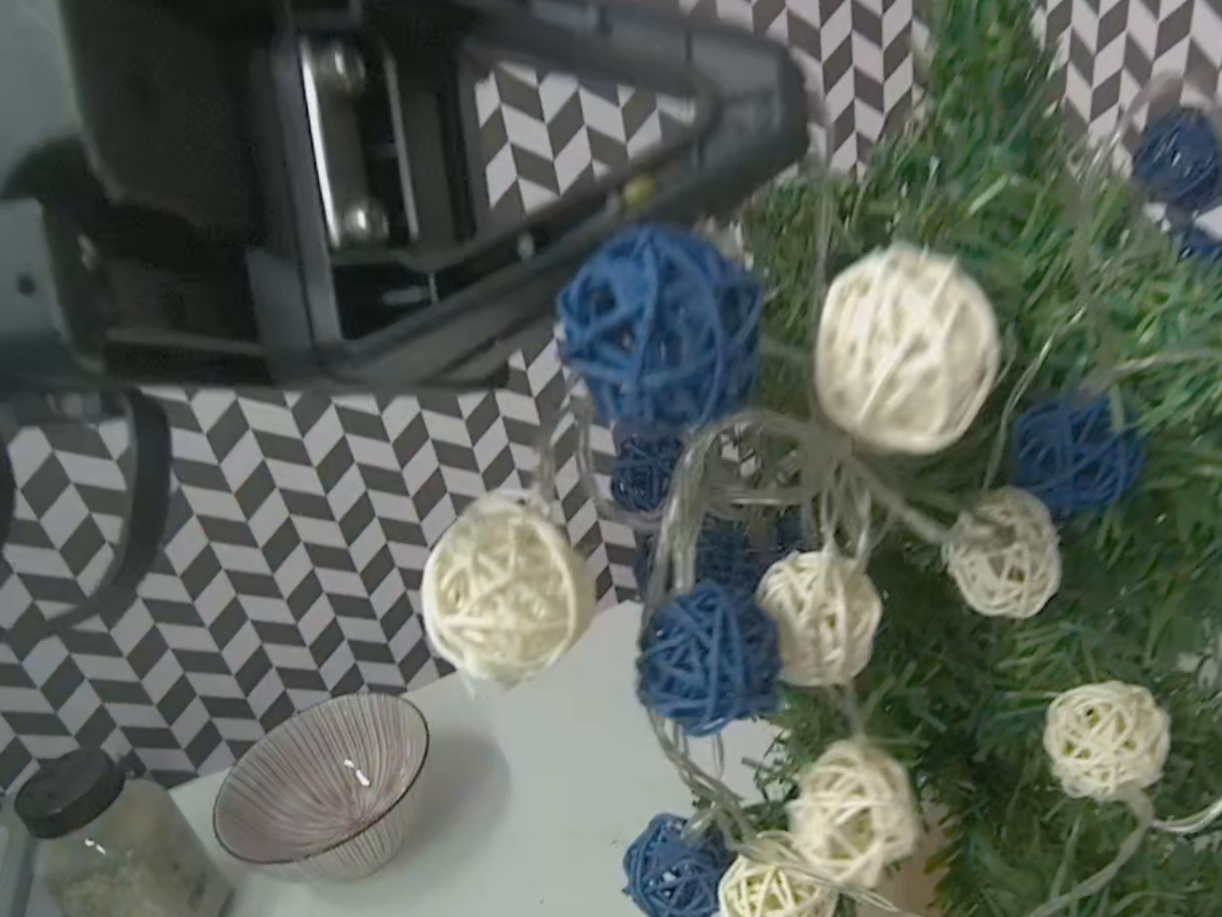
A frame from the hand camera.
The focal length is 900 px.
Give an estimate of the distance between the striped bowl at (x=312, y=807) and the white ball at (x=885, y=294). roughly 48.4cm
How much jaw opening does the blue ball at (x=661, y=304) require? roughly 2.9cm
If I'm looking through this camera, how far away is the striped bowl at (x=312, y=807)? roughly 52.4cm
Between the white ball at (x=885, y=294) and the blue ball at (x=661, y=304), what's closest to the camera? the blue ball
